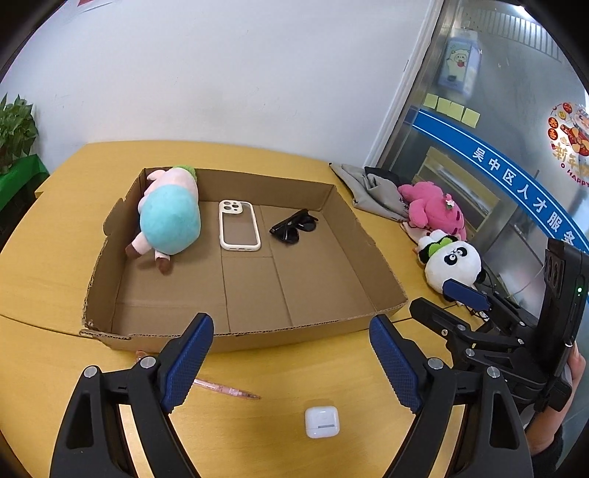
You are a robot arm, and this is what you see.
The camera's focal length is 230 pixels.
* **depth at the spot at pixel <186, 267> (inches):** 14
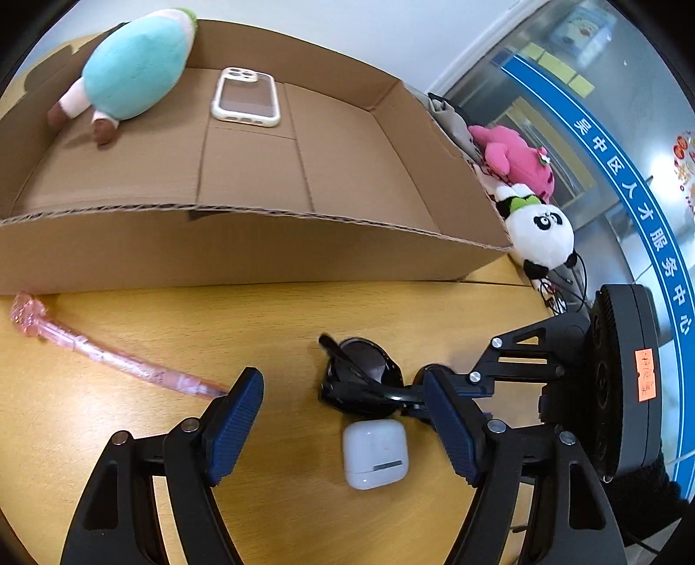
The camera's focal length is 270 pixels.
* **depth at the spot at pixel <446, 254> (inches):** 7
